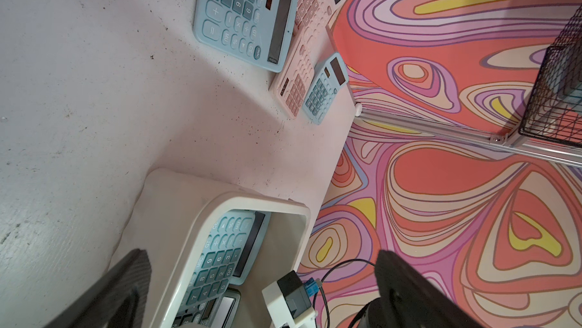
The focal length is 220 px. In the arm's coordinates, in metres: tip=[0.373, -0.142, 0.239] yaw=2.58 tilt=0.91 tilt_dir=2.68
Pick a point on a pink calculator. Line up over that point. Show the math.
Pink calculator: pixel (291, 84)
Going straight down, the gripper lands at: (104, 139)
Offset right in the picture ~ 0.299 m
Offset up in the picture ~ 0.018 m
Picture right, in the arm's axes = (cos(yaw), sin(yaw)) = (cos(2.58), sin(2.58)) = (-0.846, 0.533)
Picture up, in the arm's axes = (-sin(yaw), cos(yaw)) = (-0.533, -0.846)
Move = offset right * picture right + offset up * picture up = 0.299 * (-0.846, 0.533) + 0.018 * (-0.533, -0.846) = (-0.263, 0.144) m
Target = tip + move = (0.373, -0.142) + (-0.263, 0.144) = (0.110, 0.002) m
Length of the move = sqrt((-0.263)**2 + 0.144**2) = 0.300 m
Already lined up (within 0.02 m)? 0.300 >= 0.02, so no
